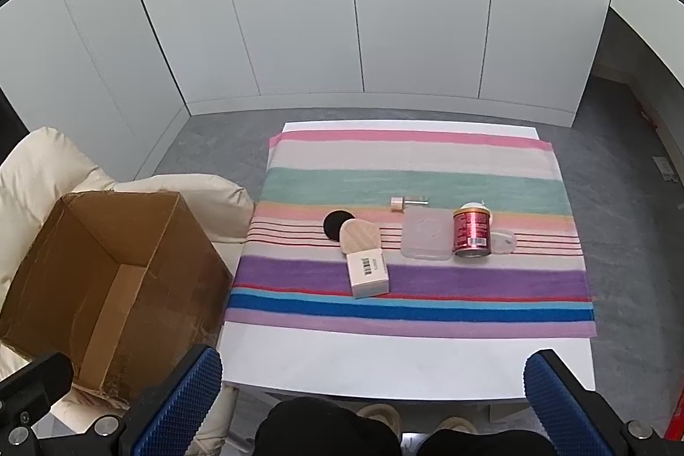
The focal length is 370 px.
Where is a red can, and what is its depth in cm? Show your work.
Location: (472, 220)
Edges: (471, 202), (472, 256)
Span in the image = √((472 - 471)² + (256 - 202)²) = 54 px
Actual span ≈ 8.0 cm
Distance from the camera = focal length × actual span / span in the image = 370 × 8.0 / 54 = 54.8 cm
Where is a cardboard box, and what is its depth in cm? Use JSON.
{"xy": [120, 281], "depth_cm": 60.5}
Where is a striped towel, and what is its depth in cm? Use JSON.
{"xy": [291, 281], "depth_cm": 54.3}
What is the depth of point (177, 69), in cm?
135.4
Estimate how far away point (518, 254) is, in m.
0.542
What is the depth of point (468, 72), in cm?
125.1
